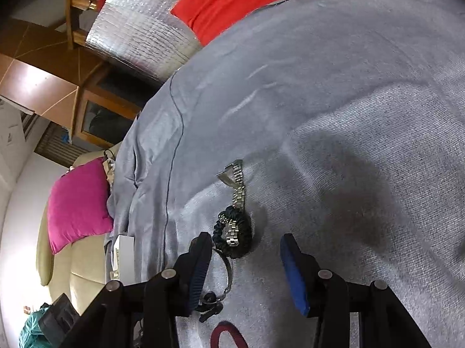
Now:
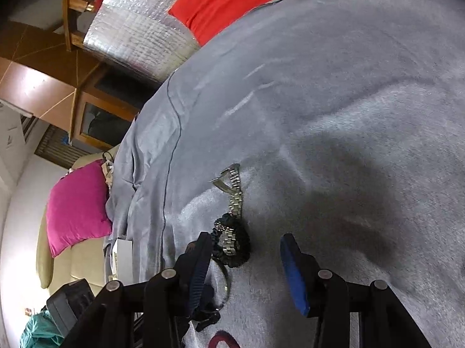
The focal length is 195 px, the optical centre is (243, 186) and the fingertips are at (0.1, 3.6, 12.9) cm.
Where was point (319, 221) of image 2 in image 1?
[318, 213]
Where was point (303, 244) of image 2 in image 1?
[304, 237]
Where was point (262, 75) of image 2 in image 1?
[264, 75]
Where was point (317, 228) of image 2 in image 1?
[317, 219]
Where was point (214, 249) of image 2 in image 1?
[217, 242]
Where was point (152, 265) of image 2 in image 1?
[154, 260]
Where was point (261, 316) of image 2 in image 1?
[264, 304]
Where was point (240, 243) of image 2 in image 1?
[243, 235]
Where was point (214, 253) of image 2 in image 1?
[217, 245]
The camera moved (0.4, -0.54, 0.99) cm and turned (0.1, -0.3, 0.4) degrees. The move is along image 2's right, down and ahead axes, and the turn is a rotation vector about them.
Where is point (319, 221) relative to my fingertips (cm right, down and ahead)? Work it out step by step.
Same point in image 1: (318, 213)
Lens distortion: small
Without the rotation = (318, 213) rotated by (-0.1, 0.3, -0.4) degrees = (319, 213)
Shift in y = 213 - 221 = -8 px, too small to triangulate
Depth ≈ 12.6 cm
Right of the camera ≈ 5.3 cm
Down from the camera ≈ 2.5 cm
From the fingertips = (right, down, depth) - fingertips = (5.3, 2.5, 12.6) - (0.1, 3.6, 12.9) = (5.2, -1.1, -0.3) cm
Between the fingers? no
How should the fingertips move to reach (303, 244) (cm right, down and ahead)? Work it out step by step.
Same point in image 1: (304, 237)
Lens distortion: too large to triangulate
Depth ≈ 13.0 cm
Right of the camera ≈ 4.3 cm
Down from the camera ≈ 4.2 cm
From the fingertips = (right, down, depth) - fingertips = (4.3, 4.2, 13.0) - (0.1, 3.6, 12.9) = (4.2, 0.6, 0.1) cm
Between the fingers? maybe
